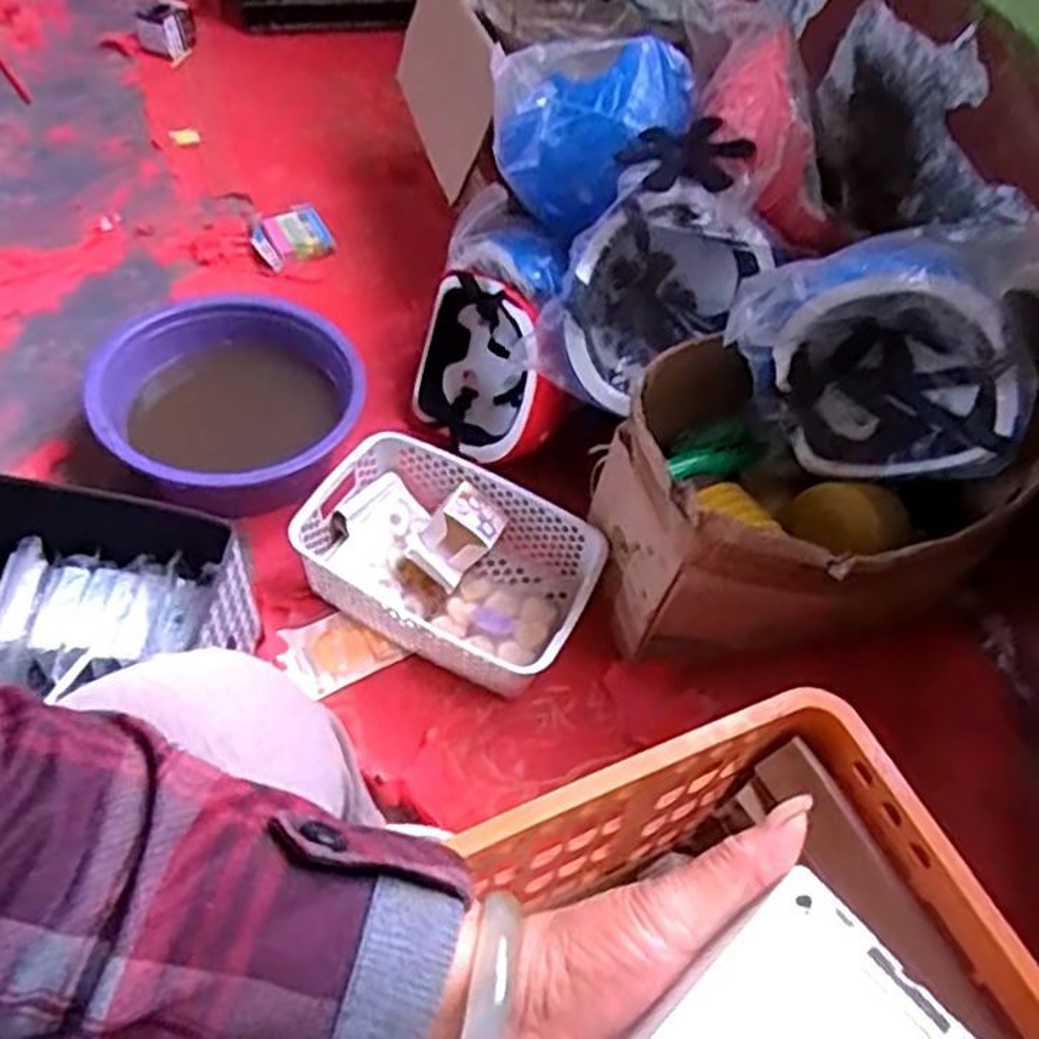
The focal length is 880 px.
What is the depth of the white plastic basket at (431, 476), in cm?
94.2
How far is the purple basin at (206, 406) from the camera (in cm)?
102.9
